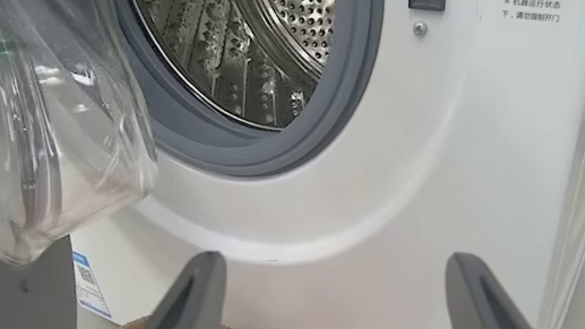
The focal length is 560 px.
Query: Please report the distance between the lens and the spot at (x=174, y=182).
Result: 57.4 cm
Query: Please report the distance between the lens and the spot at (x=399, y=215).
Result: 40.5 cm
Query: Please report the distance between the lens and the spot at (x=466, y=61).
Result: 34.2 cm
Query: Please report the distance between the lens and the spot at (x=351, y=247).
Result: 44.7 cm
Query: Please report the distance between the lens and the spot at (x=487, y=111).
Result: 33.6 cm
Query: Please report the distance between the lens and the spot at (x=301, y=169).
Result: 47.2 cm
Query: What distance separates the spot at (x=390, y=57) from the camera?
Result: 38.1 cm
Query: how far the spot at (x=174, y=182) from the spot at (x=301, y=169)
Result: 16.4 cm
